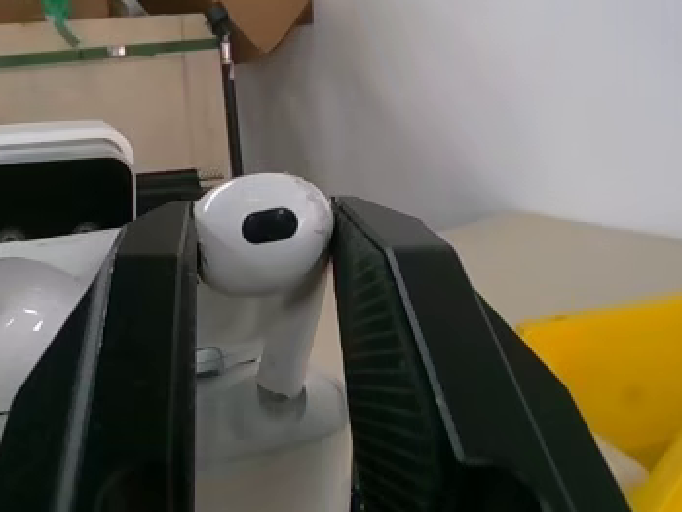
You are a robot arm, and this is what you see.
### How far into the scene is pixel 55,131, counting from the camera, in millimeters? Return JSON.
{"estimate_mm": 188}

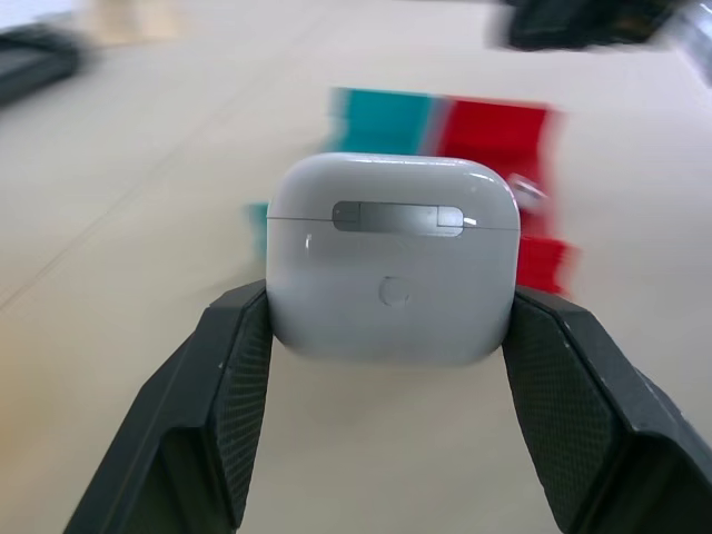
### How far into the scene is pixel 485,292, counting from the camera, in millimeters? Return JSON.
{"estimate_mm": 88}

